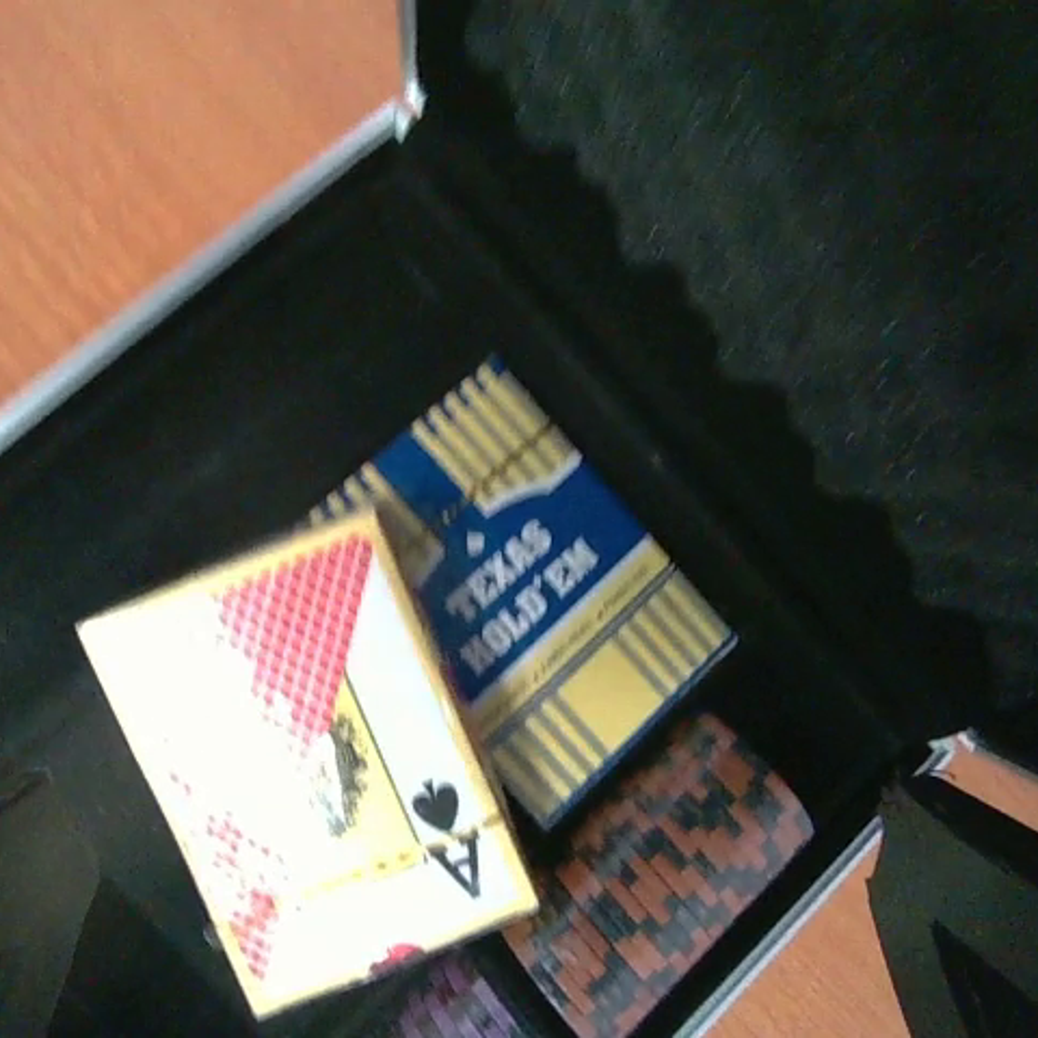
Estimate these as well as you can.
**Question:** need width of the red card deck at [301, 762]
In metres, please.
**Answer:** 0.062

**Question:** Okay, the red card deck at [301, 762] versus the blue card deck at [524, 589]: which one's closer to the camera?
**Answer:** red card deck

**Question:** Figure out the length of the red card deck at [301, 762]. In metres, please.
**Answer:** 0.089

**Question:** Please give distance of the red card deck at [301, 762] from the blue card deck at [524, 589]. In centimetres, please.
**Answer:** 6.4

